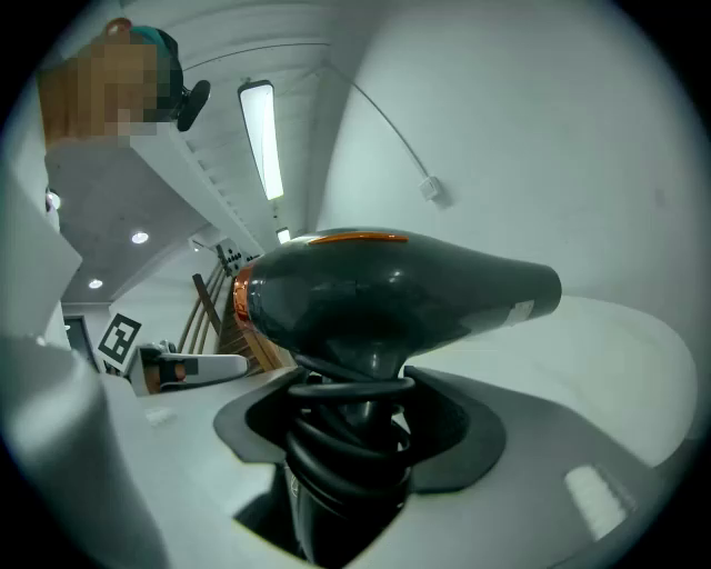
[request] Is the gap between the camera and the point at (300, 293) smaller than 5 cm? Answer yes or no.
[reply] no
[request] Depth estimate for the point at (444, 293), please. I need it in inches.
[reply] approximately 3.3 in
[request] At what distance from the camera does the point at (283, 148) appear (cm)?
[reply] approximately 139.5 cm
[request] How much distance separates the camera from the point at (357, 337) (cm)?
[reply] approximately 8.4 cm
